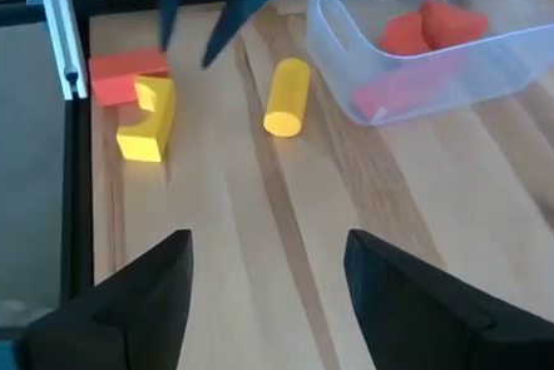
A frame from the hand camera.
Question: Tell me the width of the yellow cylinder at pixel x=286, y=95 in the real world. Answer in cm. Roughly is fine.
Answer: 3 centimeters.

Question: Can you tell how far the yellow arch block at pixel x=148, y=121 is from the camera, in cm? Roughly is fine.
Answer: 30 centimeters.

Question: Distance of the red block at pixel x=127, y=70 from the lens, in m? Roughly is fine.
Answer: 0.32 meters.

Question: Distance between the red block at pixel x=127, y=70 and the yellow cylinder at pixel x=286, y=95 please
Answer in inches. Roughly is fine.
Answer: 5 inches.

